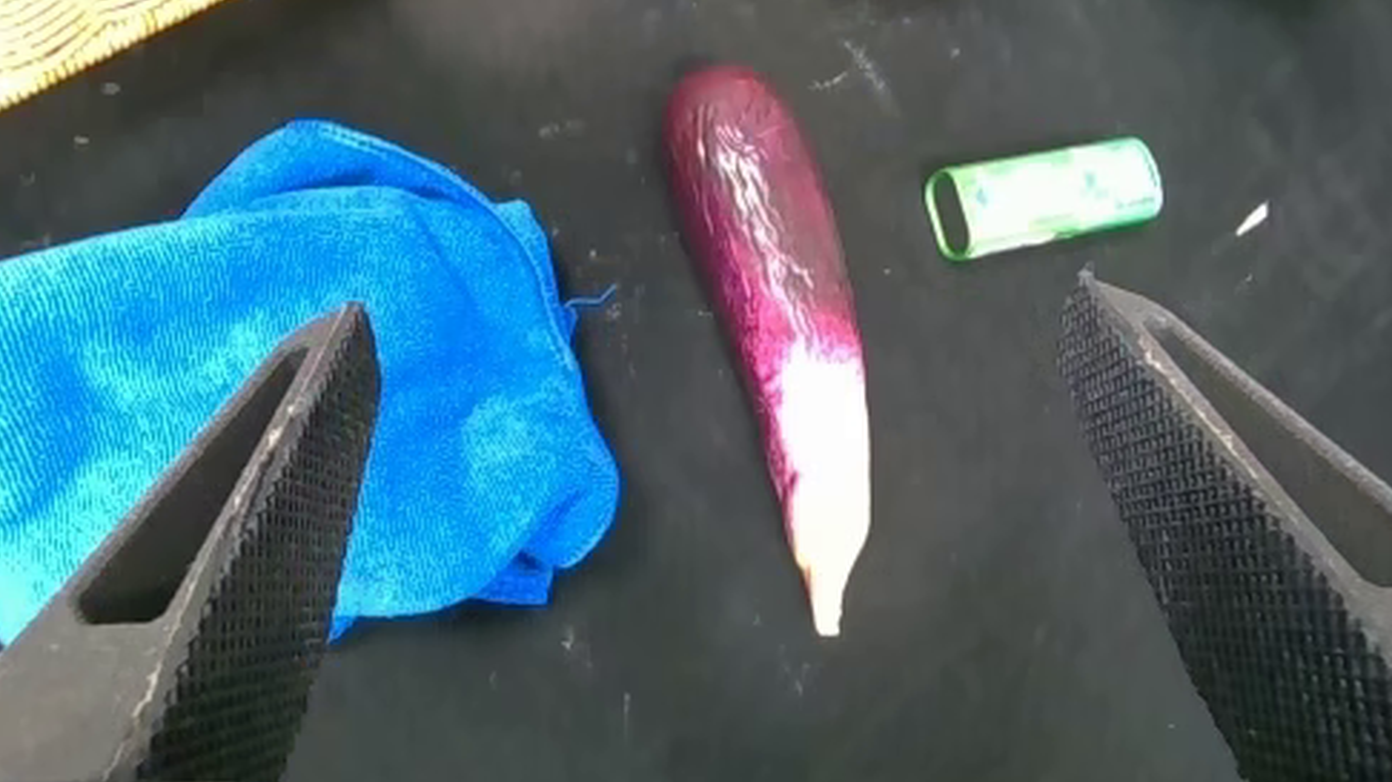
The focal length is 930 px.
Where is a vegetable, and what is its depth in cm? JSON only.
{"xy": [754, 210], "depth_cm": 26.7}
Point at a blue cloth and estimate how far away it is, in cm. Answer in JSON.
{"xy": [73, 353], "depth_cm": 19.3}
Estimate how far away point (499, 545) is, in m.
0.22
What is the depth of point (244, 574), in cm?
7.8
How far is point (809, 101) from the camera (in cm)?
32.0
